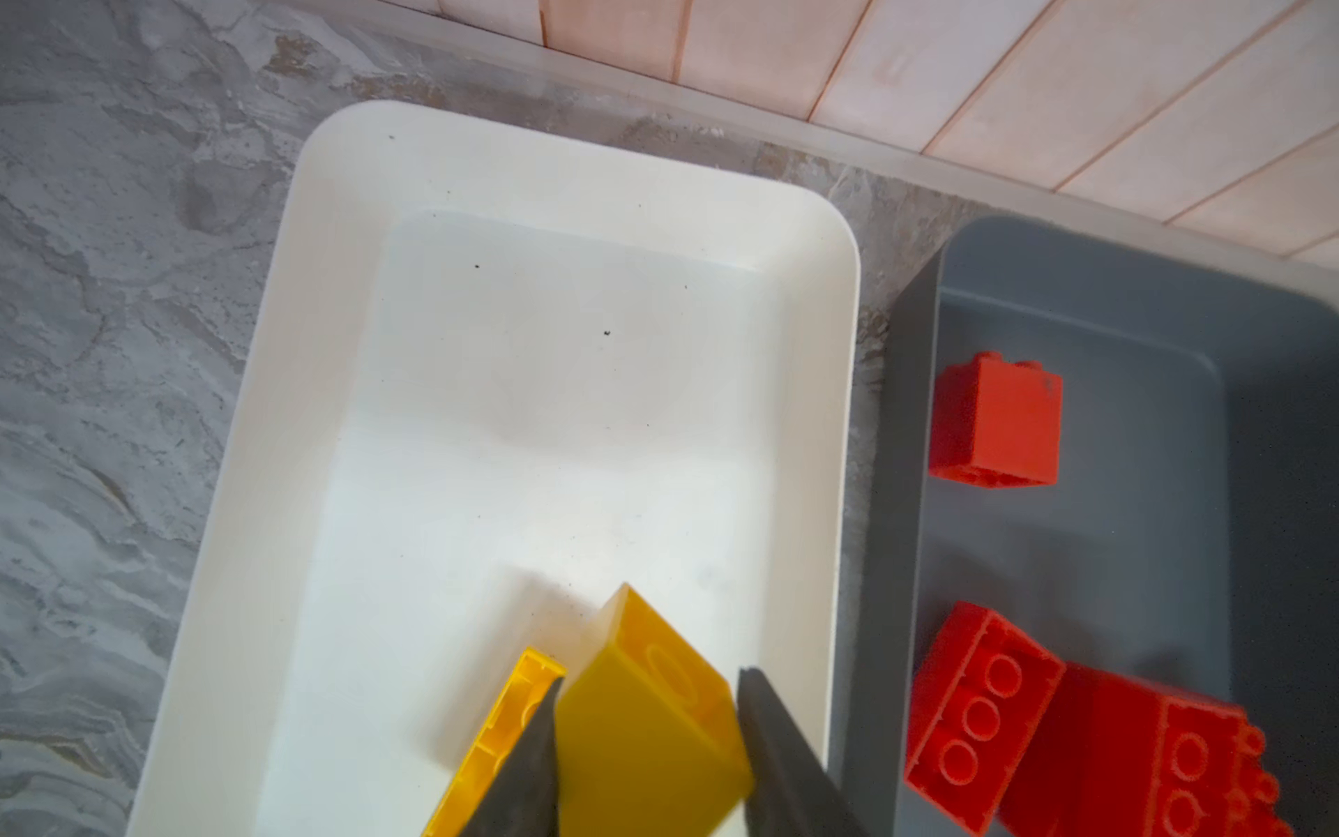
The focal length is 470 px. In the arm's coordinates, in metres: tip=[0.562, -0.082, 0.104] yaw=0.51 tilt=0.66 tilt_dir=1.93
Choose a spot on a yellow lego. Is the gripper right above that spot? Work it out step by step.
Yellow lego: pixel (653, 794)
Spot straight below the gripper: (652, 703)
Offset right in the picture ≈ -0.002 m
Offset up in the picture ≈ -0.008 m
Picture right, in the arm's axes = (cos(yaw), sin(yaw)) = (cos(0.51), sin(0.51)) = (0.873, 0.488)
Picture up, in the arm's axes = (-sin(yaw), cos(yaw)) = (-0.488, 0.873)
Move = offset right × picture right + offset up × picture up = -0.002 × (0.873, 0.488) + (-0.008) × (-0.488, 0.873) = (0.002, -0.008) m
Goal = tip + move = (0.562, -0.082) + (0.002, -0.008) = (0.564, -0.090) m
Length of the move = √(0.002² + (-0.008)²) = 0.008 m
Lined up (within 0.02 m)? 0.008 < 0.02, so yes
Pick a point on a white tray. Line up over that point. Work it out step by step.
White tray: pixel (546, 385)
Spot straight below the gripper: (652, 703)
Offset right in the picture ≈ -0.032 m
Offset up in the picture ≈ 0.083 m
Picture right, in the arm's axes = (cos(yaw), sin(yaw)) = (cos(0.51), sin(0.51)) = (0.873, 0.488)
Picture up, in the arm's axes = (-sin(yaw), cos(yaw)) = (-0.488, 0.873)
Move = offset right × picture right + offset up × picture up = -0.032 × (0.873, 0.488) + 0.083 × (-0.488, 0.873) = (-0.068, 0.057) m
Goal = tip + move = (0.562, -0.082) + (-0.068, 0.057) = (0.494, -0.025) m
Length of the move = √((-0.068)² + 0.057²) = 0.089 m
Already lined up (within 0.02 m)? 0.089 ≥ 0.02, so no
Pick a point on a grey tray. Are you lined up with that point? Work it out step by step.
Grey tray: pixel (1164, 565)
Spot straight below the gripper: (652, 703)
Offset right in the picture ≈ 0.237 m
Offset up in the picture ≈ 0.016 m
Picture right, in the arm's axes = (cos(yaw), sin(yaw)) = (cos(0.51), sin(0.51)) = (0.873, 0.488)
Picture up, in the arm's axes = (-sin(yaw), cos(yaw)) = (-0.488, 0.873)
Move = offset right × picture right + offset up × picture up = 0.237 × (0.873, 0.488) + 0.016 × (-0.488, 0.873) = (0.199, 0.130) m
Goal = tip + move = (0.562, -0.082) + (0.199, 0.130) = (0.761, 0.048) m
Length of the move = √(0.199² + 0.130²) = 0.238 m
Lined up (within 0.02 m)? 0.238 ≥ 0.02, so no
